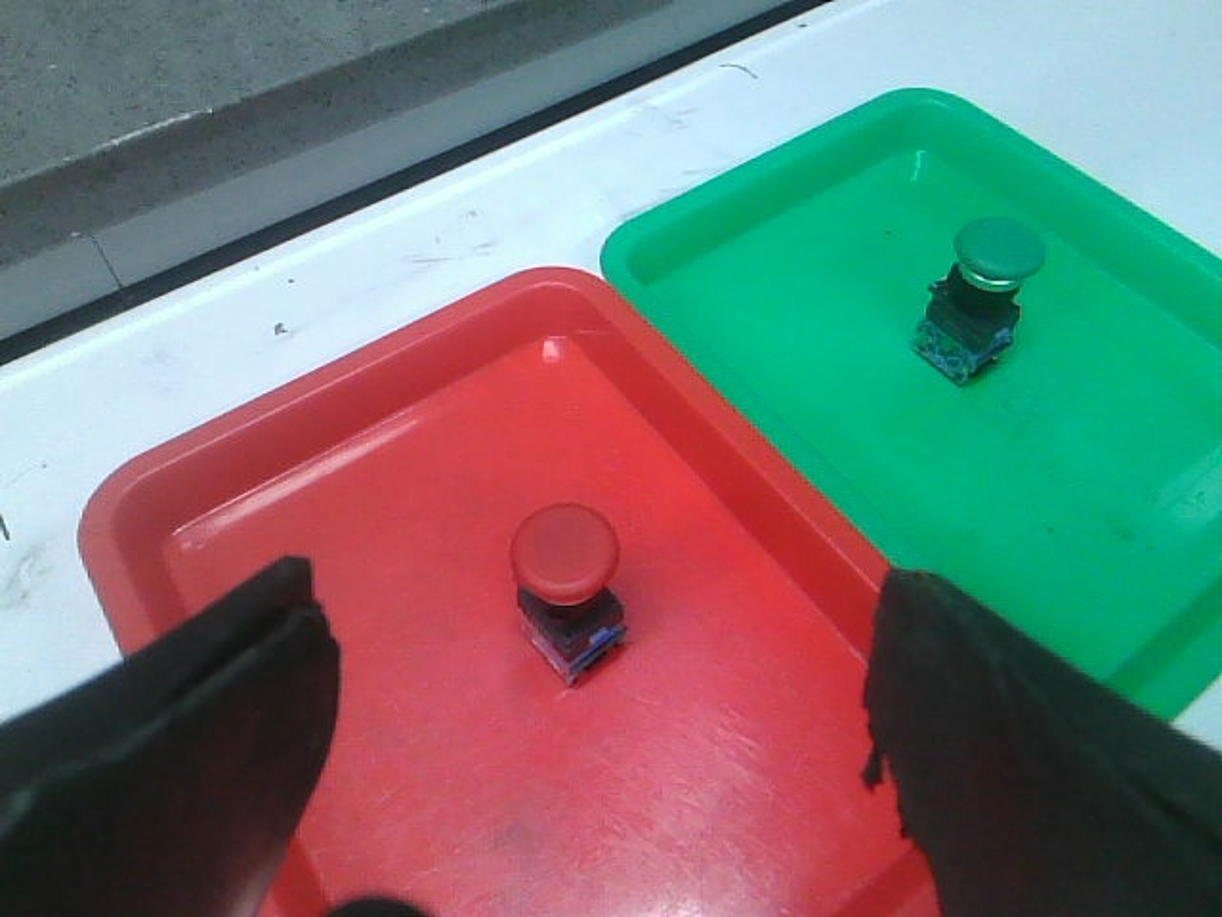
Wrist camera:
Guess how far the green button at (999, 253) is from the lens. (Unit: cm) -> 42.2 cm
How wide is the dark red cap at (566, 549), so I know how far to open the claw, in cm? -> 3.6 cm
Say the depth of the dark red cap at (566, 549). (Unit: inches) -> 12.6 in
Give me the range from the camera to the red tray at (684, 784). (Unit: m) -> 0.348 m
